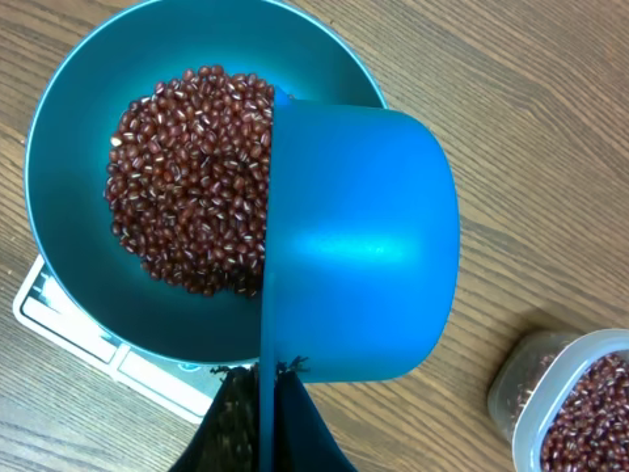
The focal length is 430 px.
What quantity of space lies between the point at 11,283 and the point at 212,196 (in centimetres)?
16.2

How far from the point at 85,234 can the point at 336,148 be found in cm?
16.0

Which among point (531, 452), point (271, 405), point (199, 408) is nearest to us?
point (271, 405)

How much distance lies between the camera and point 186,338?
20.4 cm

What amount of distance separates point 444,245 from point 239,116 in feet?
0.52

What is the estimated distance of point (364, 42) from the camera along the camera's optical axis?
0.953ft

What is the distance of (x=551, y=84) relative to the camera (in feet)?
1.03

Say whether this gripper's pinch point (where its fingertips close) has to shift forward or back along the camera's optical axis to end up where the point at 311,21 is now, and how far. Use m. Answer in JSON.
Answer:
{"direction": "forward", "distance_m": 0.087}

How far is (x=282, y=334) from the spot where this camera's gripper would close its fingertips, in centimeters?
1.2

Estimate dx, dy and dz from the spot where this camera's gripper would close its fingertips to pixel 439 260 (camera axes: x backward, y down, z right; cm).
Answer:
(-1.1, -2.9, 3.9)

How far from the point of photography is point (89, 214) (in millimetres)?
213

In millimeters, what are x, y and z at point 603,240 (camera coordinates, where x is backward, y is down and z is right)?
(-332, 3, 211)

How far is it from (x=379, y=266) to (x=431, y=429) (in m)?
0.27

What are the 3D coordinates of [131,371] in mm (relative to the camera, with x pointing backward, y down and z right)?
(-268, 89, -120)

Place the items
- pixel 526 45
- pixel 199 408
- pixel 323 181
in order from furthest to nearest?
pixel 526 45
pixel 199 408
pixel 323 181

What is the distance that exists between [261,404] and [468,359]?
0.29 m

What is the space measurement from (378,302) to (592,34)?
1.055 ft

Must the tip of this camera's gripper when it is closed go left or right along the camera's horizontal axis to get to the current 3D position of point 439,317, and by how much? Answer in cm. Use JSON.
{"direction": "right", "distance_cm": 4.0}

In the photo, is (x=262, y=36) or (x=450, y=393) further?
(x=450, y=393)

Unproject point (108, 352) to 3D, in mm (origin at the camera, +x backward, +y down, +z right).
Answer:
(-264, 75, -134)

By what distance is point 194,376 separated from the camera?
27.4cm

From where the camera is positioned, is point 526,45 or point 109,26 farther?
point 526,45

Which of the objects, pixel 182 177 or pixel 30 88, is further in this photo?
pixel 30 88

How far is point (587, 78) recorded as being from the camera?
1.046 feet

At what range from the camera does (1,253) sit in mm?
262

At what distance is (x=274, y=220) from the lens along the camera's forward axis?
0.306 ft

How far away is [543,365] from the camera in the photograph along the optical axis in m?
0.28
